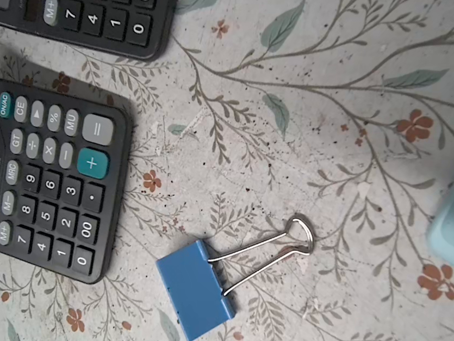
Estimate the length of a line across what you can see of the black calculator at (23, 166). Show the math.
Real size ~ 11.9 cm
Edges: (4, 252), (42, 90)
Apparent size = sqrt((42 - 4)**2 + (252 - 90)**2) = 166 px
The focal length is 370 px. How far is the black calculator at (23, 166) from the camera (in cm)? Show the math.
Depth = focal length * real size / apparent size = 370 * 11.9 / 166 = 26.5 cm
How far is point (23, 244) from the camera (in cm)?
27.8
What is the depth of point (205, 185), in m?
0.24
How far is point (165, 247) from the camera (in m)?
0.26
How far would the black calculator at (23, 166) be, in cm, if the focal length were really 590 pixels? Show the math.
Depth = focal length * real size / apparent size = 590 * 11.9 / 166 = 42.3 cm
